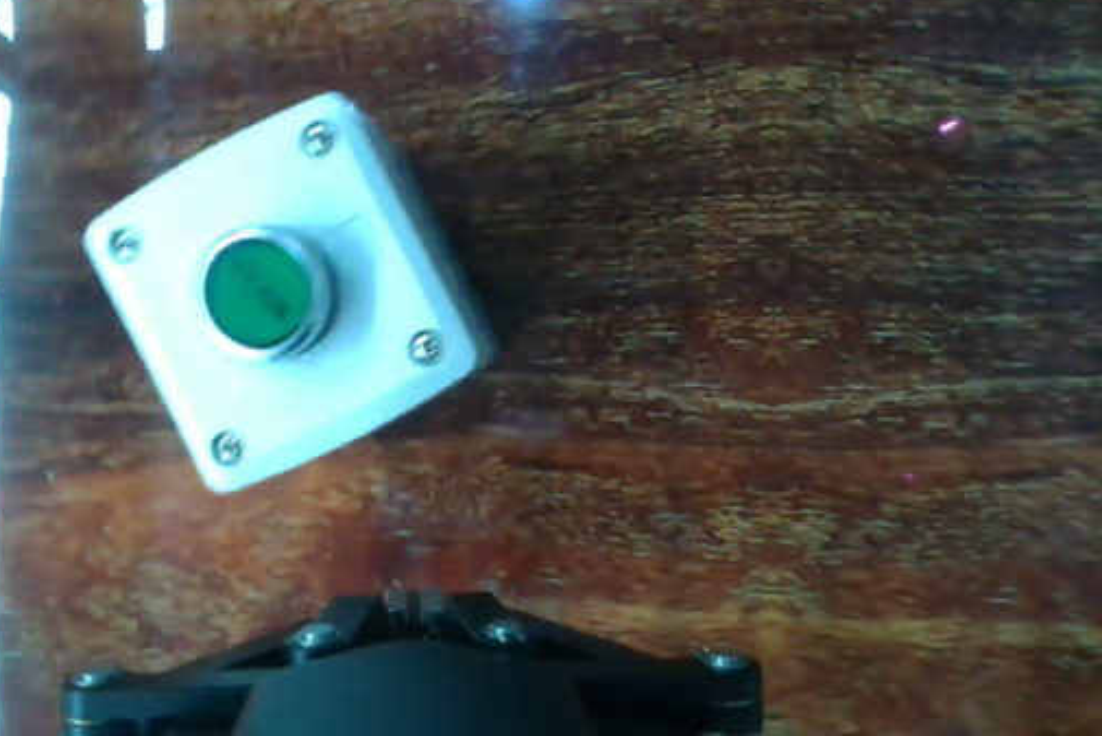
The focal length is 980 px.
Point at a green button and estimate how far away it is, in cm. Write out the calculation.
Position in the image: (256, 276)
Edge pixels: (218, 255), (293, 331)
Span in the image = sqrt((293 - 218)^2 + (331 - 255)^2) = 107 px
True span ≈ 2.3 cm
Distance = focal length * true span / span in the image = 980 * 2.3 / 107 = 21.1 cm
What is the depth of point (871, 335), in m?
0.272
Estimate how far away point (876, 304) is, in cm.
27.1
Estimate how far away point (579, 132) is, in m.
0.282
